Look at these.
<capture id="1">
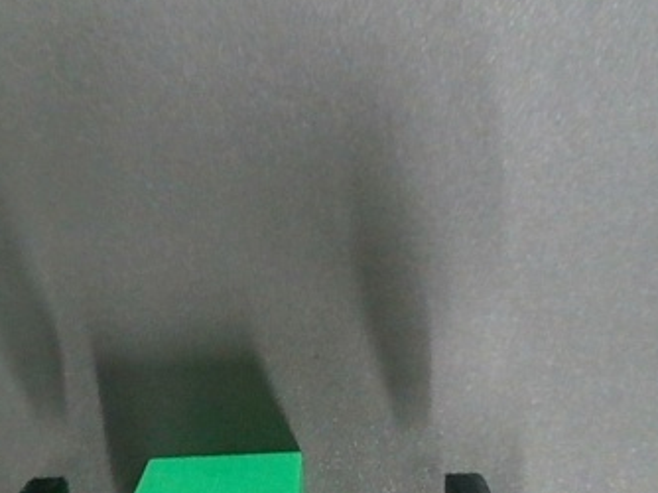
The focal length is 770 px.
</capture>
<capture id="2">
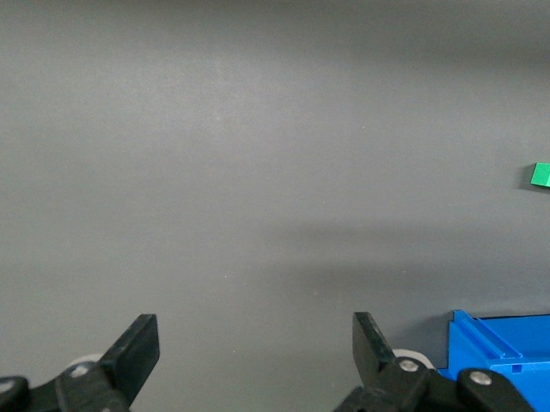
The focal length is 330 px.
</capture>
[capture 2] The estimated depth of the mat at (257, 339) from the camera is 597 mm.
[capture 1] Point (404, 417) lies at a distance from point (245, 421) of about 35 mm.
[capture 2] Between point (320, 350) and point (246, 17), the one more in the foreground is point (246, 17).
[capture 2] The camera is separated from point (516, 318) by 585 mm.
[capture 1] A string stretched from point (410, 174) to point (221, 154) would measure 39 mm.
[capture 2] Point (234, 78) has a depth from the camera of 523 mm.
